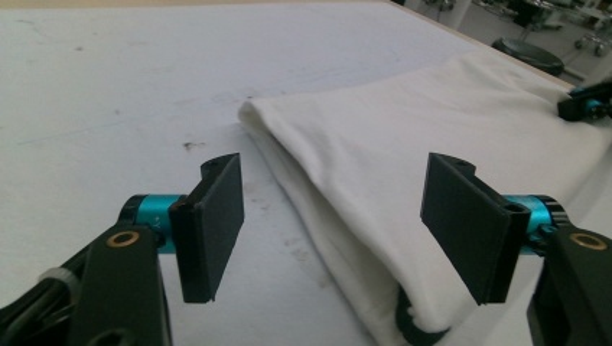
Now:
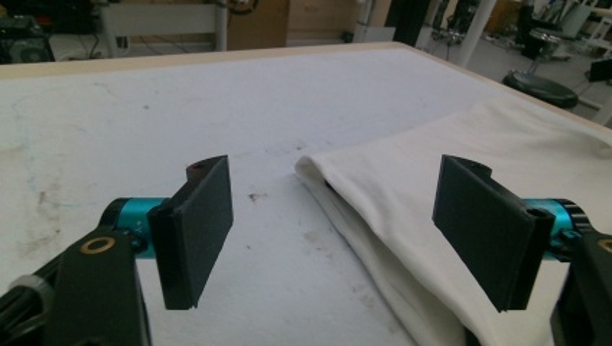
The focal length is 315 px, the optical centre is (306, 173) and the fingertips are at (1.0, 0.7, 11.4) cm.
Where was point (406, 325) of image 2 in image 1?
[338, 279]
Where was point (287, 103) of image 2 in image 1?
[245, 50]
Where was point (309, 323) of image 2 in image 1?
[230, 277]
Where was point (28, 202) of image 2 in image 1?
out of view
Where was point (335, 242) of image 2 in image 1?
[273, 194]
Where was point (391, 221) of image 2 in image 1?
[332, 170]
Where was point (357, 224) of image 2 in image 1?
[297, 174]
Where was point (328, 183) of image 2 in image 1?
[269, 131]
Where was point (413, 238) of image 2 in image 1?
[355, 189]
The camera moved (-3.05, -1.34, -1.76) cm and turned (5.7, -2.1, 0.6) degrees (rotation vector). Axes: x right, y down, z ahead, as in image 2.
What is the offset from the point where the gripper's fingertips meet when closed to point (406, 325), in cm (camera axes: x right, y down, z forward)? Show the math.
Match in image 1: (338, 279)
Lens distortion: small
Without the rotation = (338, 279) rotated by (-5.7, 2.1, -0.6) degrees = (353, 315)
Shift in x = 353 - 406 = -53 px
Pixels from centre = 353 - 306 = 47 px
Depth = (focal length × move right - pixels from centre × move ahead) / shift = (315 × (-3.05) - 47 × (-1.76)) / (-53) = (-960.75 - (-82.72)) / (-53) = -878.03 / (-53) = 16.6 cm
Right of the camera = (x - centre x) × depth / focal length = (406 - 306) × 16.6 / 315 = 5.3 cm
Down from the camera = (y - centre y) × depth / focal length = (325 - 173) × 16.6 / 315 = 8.0 cm
Offset = (right, down, depth) - fingertips = (5.3, 8.0, 16.6) - (1.0, 0.7, 11.4) = (4.3, 7.3, 5.2) cm
Between the fingers? no
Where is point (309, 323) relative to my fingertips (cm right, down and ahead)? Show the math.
Match in image 1: (230, 277)
Lens distortion: small
Without the rotation = (230, 277) rotated by (-5.7, 2.1, -0.6) degrees = (241, 313)
Shift in x = 241 - 309 = -68 px
Pixels from centre = 241 - 306 = -65 px
Depth = (focal length × move right - pixels from centre × move ahead) / shift = (315 × (-3.05) - (-65) × (-1.76)) / (-68) = (-960.75 - 114.4) / (-68) = -1075.15 / (-68) = 15.8 cm
Right of the camera = (x - centre x) × depth / focal length = (309 - 306) × 15.8 / 315 = 0.2 cm
Down from the camera = (y - centre y) × depth / focal length = (323 - 173) × 15.8 / 315 = 7.5 cm
Offset = (right, down, depth) - fingertips = (0.2, 7.5, 15.8) - (1.0, 0.7, 11.4) = (-0.8, 6.8, 4.4) cm
Between the fingers? no
